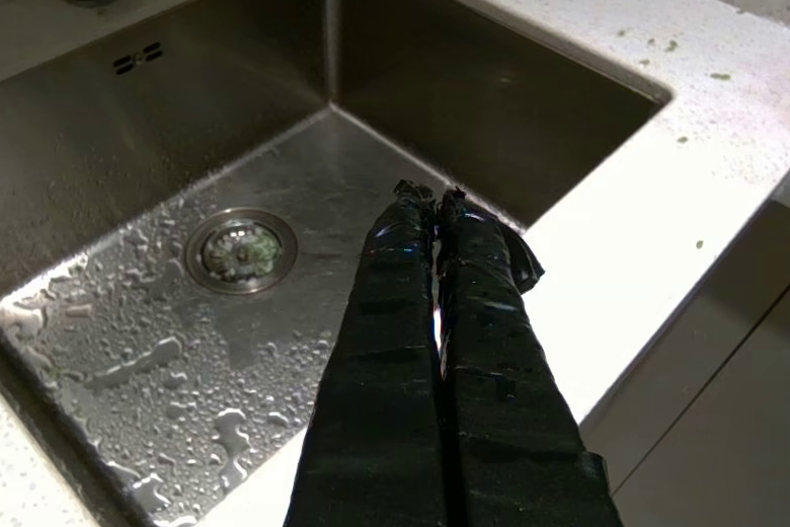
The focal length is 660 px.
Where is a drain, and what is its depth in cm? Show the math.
Pixel: (239, 251)
Endpoints: (185, 250), (296, 250)
Size in pixels = 296 - 185 = 111 px
Physical size ≈ 11.3 cm
Distance from the camera = focal length × physical size / size in pixels = 660 × 11.3 / 111 = 67.2 cm
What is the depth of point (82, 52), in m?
0.553
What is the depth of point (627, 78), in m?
0.542
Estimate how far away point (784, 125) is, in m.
0.495
